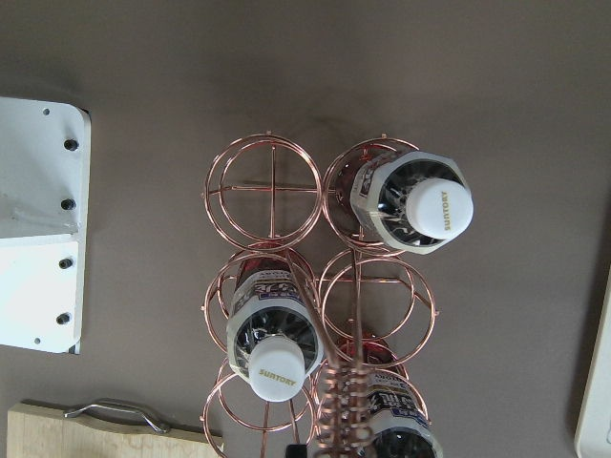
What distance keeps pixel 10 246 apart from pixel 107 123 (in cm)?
15.2

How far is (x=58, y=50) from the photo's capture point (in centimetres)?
43.9

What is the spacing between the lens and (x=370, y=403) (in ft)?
1.09

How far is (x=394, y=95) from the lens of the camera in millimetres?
422

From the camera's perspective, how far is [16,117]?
43.1 centimetres

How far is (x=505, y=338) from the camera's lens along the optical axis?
44.5 centimetres

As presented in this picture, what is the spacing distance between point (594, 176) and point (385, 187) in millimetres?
274

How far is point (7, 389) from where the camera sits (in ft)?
1.62

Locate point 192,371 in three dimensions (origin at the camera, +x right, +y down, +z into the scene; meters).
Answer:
(-0.121, 0.149, 0.474)

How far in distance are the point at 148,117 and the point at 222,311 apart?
0.685 feet

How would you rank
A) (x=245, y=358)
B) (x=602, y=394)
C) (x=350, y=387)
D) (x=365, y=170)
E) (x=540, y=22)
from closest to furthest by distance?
(x=350, y=387) → (x=245, y=358) → (x=365, y=170) → (x=540, y=22) → (x=602, y=394)

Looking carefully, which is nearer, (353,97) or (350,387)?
(350,387)

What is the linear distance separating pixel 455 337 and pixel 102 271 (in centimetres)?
37.1

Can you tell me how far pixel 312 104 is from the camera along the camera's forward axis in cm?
42.8

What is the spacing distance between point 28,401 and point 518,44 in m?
0.63

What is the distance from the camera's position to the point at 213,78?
1.418ft

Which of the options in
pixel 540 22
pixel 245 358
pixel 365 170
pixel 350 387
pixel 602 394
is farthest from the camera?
pixel 602 394

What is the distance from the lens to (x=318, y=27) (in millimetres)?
419

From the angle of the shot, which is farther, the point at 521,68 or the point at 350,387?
the point at 521,68

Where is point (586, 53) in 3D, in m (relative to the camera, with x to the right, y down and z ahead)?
(0.257, -0.163, 0.405)

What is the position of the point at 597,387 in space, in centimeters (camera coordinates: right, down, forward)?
(29.2, 15.7, 44.3)

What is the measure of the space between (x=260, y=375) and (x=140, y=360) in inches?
11.41
